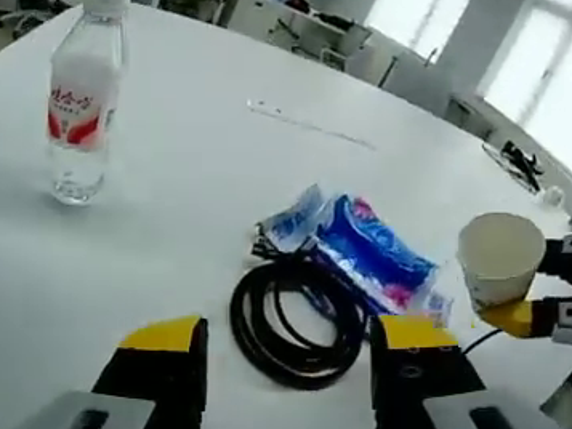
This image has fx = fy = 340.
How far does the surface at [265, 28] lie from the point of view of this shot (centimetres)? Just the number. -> 308.7
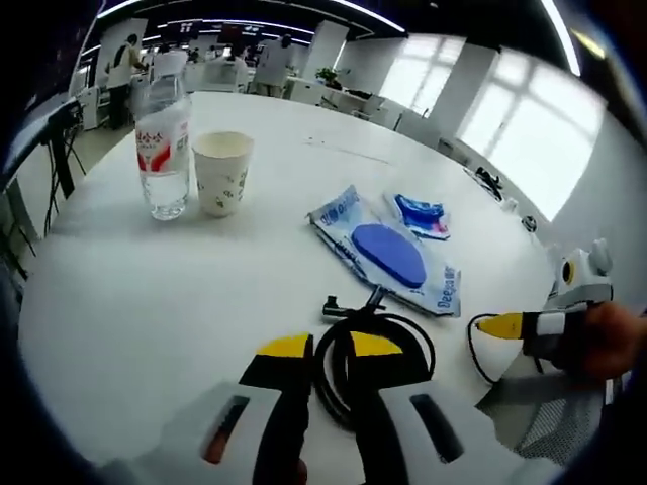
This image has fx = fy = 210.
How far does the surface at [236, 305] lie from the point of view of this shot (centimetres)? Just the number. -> 16.1
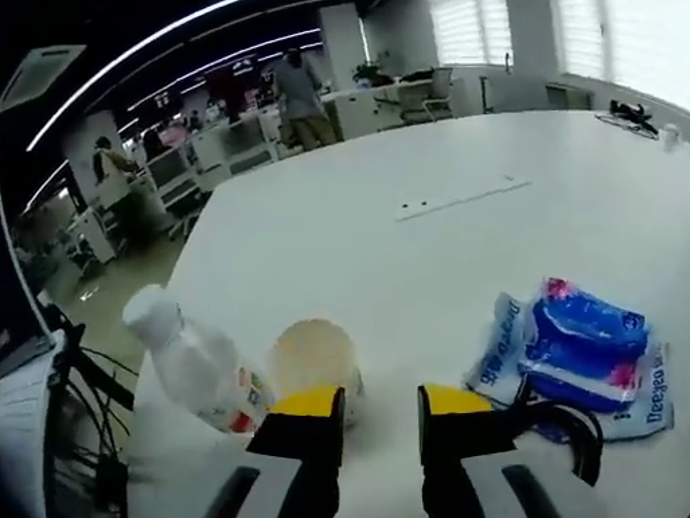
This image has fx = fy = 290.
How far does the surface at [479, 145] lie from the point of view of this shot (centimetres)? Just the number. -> 66.5
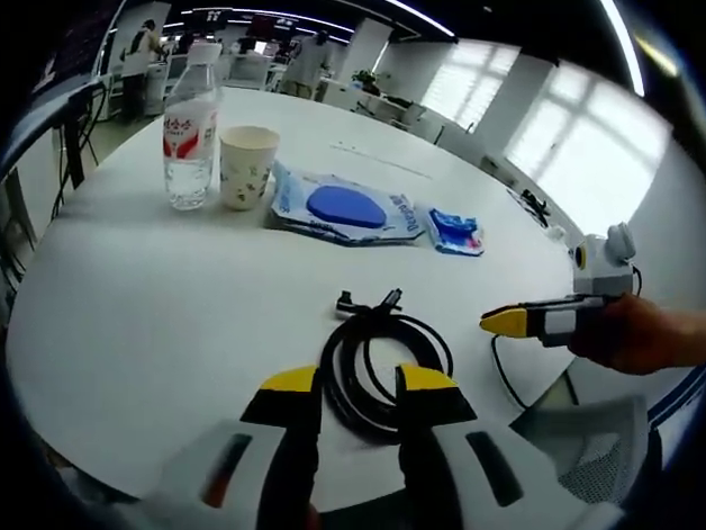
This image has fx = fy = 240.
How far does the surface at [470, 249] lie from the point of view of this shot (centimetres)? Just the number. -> 38.3
